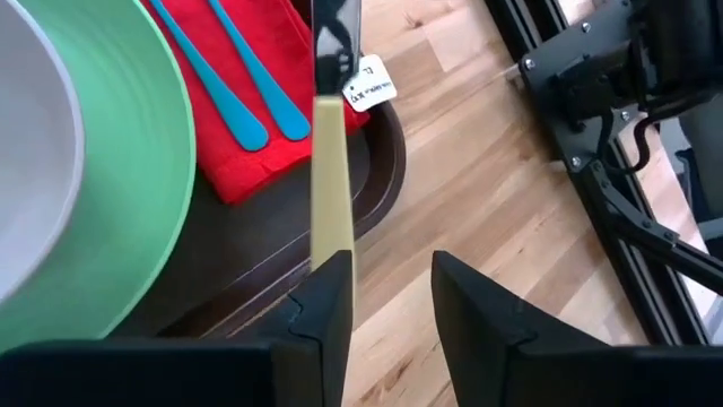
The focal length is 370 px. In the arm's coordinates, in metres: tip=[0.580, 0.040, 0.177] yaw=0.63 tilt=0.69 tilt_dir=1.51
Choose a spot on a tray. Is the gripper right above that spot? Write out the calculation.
Tray: at (237, 265)
Where the gripper would land: (272, 271)
Error right in the picture: about -0.021 m
Error up in the picture: about 0.005 m
Picture right, in the arm's axes = (cos(yaw), sin(yaw)) = (cos(0.63), sin(0.63)) = (0.808, 0.589)
Picture up, in the arm's axes = (-sin(yaw), cos(yaw)) = (-0.589, 0.808)
Move = error right * picture right + error up * picture up = -0.021 * (0.808, 0.589) + 0.005 * (-0.589, 0.808) = (-0.020, -0.008) m
New position = tip + move = (0.580, 0.040) + (-0.020, -0.008) = (0.560, 0.032) m
Length of the move = sqrt((-0.020)^2 + (-0.008)^2) = 0.022 m
Lined up (within 0.02 m)? 0.022 >= 0.02, so no
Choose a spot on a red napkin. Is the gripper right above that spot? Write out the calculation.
Red napkin: at (240, 170)
Where the gripper would land: (272, 271)
Error right in the picture: about -0.026 m
Error up in the picture: about 0.065 m
Picture right, in the arm's axes = (cos(yaw), sin(yaw)) = (cos(0.63), sin(0.63)) = (0.808, 0.589)
Picture up, in the arm's axes = (-sin(yaw), cos(yaw)) = (-0.589, 0.808)
Move = error right * picture right + error up * picture up = -0.026 * (0.808, 0.589) + 0.065 * (-0.589, 0.808) = (-0.059, 0.037) m
New position = tip + move = (0.580, 0.040) + (-0.059, 0.037) = (0.521, 0.077) m
Length of the move = sqrt((-0.059)^2 + 0.037^2) = 0.070 m
Lined up (within 0.02 m)? 0.070 >= 0.02, so no
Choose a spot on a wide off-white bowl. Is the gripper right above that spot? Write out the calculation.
Wide off-white bowl: at (41, 123)
Where the gripper would land: (272, 271)
Error right in the picture: about -0.126 m
Error up in the picture: about 0.075 m
Picture right, in the arm's axes = (cos(yaw), sin(yaw)) = (cos(0.63), sin(0.63)) = (0.808, 0.589)
Picture up, in the arm's axes = (-sin(yaw), cos(yaw)) = (-0.589, 0.808)
Move = error right * picture right + error up * picture up = -0.126 * (0.808, 0.589) + 0.075 * (-0.589, 0.808) = (-0.146, -0.014) m
New position = tip + move = (0.580, 0.040) + (-0.146, -0.014) = (0.434, 0.026) m
Length of the move = sqrt((-0.146)^2 + (-0.014)^2) = 0.147 m
Lined up (within 0.02 m)? 0.147 >= 0.02, so no
